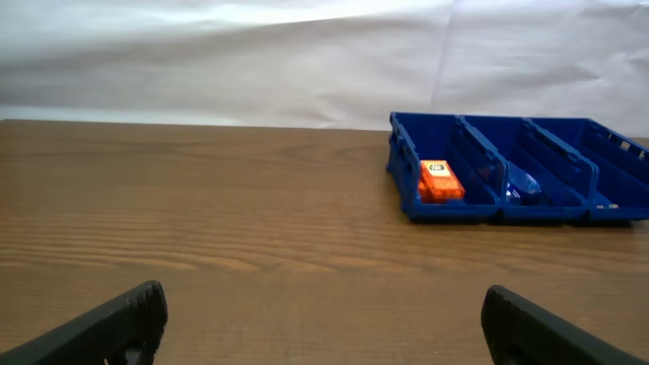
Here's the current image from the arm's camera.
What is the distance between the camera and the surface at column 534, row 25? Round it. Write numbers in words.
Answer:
fifty centimetres
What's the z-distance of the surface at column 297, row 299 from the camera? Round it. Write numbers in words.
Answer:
twenty-nine centimetres
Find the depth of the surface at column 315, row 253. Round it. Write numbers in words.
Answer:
thirty-four centimetres
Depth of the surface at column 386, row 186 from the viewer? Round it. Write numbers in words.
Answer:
forty-five centimetres
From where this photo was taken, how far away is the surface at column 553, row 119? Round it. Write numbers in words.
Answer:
forty-seven centimetres
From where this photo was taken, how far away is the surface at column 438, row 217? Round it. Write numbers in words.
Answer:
thirty-eight centimetres
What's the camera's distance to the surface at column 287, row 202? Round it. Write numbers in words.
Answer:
forty-one centimetres
